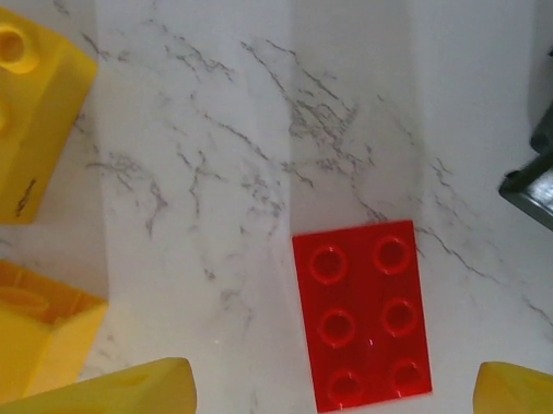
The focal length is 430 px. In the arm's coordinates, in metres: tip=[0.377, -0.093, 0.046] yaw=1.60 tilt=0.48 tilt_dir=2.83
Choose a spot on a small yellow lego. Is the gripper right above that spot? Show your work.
Small yellow lego: at (42, 322)
Going straight down, the gripper lands at: (325, 362)
Gap right in the picture: about -0.063 m
Gap up in the picture: about 0.014 m
Picture right, in the arm's axes = (cos(yaw), sin(yaw)) = (cos(1.60), sin(1.60)) = (-0.029, 1.000)
Picture up, in the arm's axes = (-sin(yaw), cos(yaw)) = (-1.000, -0.029)
Move = gap right * picture right + gap up * picture up = -0.063 * (-0.029, 1.000) + 0.014 * (-1.000, -0.029) = (-0.012, -0.063) m
New position = tip + move = (0.377, -0.093) + (-0.012, -0.063) = (0.365, -0.156) m
Length of the move = sqrt((-0.012)^2 + (-0.063)^2) = 0.064 m
Lined up (within 0.02 m)? 0.064 >= 0.02, so no
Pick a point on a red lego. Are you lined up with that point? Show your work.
Red lego: at (357, 272)
Going straight down, the gripper lands at: (325, 362)
Gap right in the picture: about 0.009 m
Gap up in the picture: about 0.024 m
Picture right, in the arm's axes = (cos(yaw), sin(yaw)) = (cos(1.60), sin(1.60)) = (-0.029, 1.000)
Picture up, in the arm's axes = (-sin(yaw), cos(yaw)) = (-1.000, -0.029)
Move = gap right * picture right + gap up * picture up = 0.009 * (-0.029, 1.000) + 0.024 * (-1.000, -0.029) = (-0.024, 0.008) m
New position = tip + move = (0.377, -0.093) + (-0.024, 0.008) = (0.353, -0.085) m
Length of the move = sqrt((-0.024)^2 + 0.008^2) = 0.025 m
Lined up (within 0.02 m)? 0.025 >= 0.02, so no
